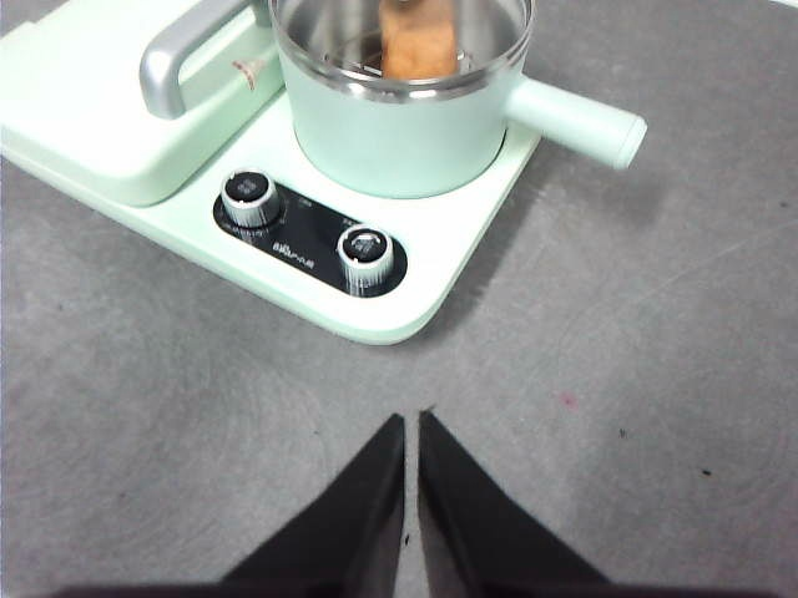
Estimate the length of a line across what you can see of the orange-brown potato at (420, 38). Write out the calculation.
Actual size ≈ 4.7 cm
Edges: (381, 41), (455, 37)
Size in pixels = √((455 − 381)² + (41 − 37)²) = 74 px
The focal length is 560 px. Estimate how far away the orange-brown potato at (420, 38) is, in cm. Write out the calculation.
Depth = focal length × actual size / size in pixels = 560 × 4.7 / 74 = 35.6 cm
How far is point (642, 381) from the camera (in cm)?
37.4
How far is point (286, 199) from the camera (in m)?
0.369
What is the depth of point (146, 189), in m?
0.352
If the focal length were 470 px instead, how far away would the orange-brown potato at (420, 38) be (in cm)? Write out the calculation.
Depth = focal length × actual size / size in pixels = 470 × 4.7 / 74 = 29.9 cm
